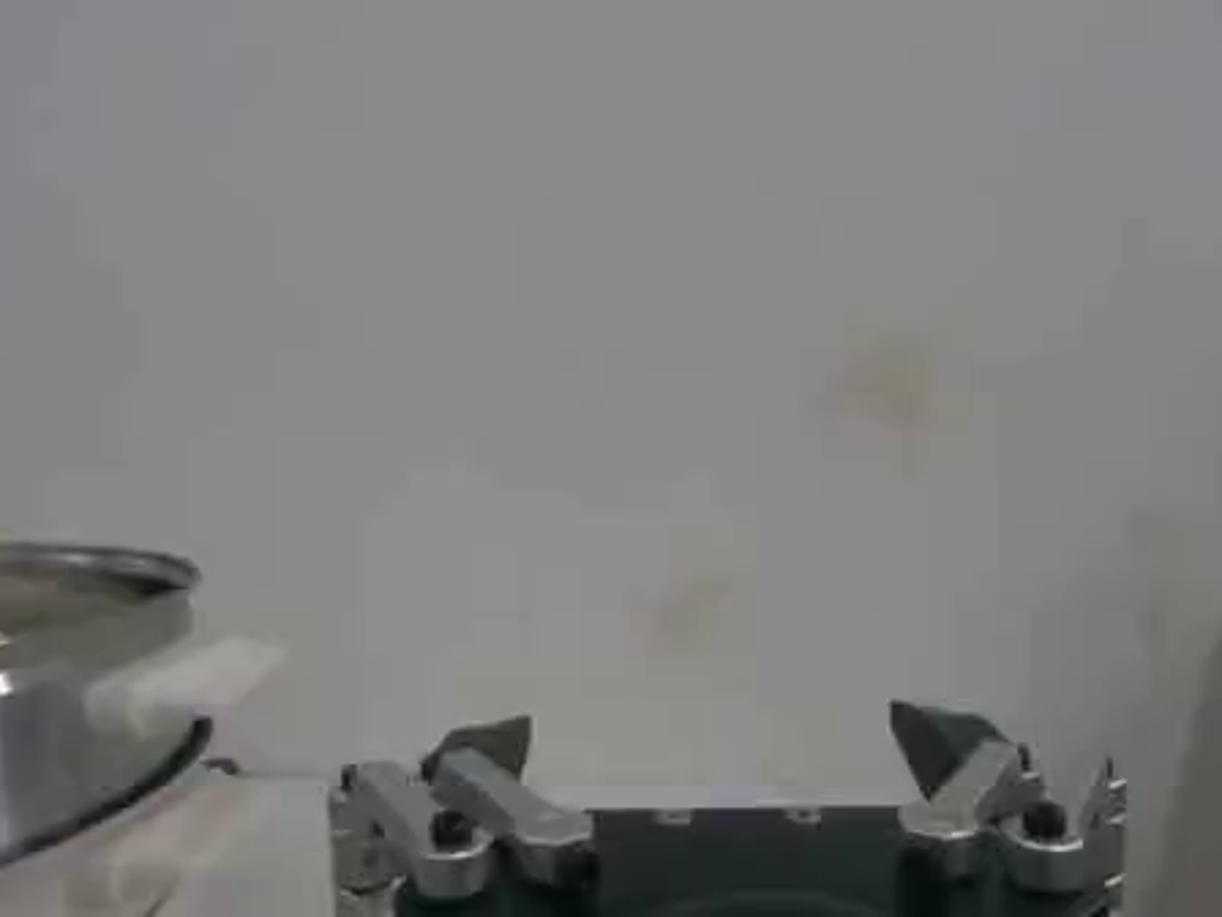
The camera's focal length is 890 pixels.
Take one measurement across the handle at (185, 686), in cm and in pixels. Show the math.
Real span ≈ 8.1 cm
Endpoints: (92, 715), (282, 656)
Apparent span = √((282 - 92)² + (715 - 656)²) = 199 px
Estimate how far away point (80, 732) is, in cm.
31.1
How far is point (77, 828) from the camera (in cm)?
31.0
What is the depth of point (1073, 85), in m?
0.660
